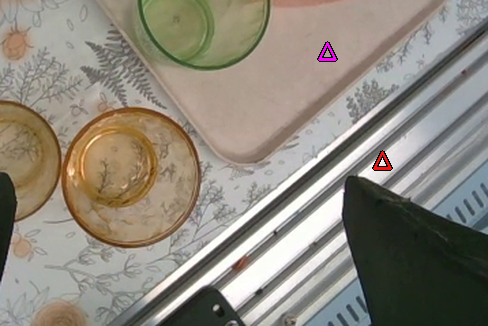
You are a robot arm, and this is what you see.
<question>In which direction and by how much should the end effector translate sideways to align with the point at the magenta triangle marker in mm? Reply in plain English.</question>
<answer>124 millimetres to the right, roughly.</answer>
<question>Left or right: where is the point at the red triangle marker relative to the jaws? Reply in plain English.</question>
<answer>Confirmed: right.</answer>
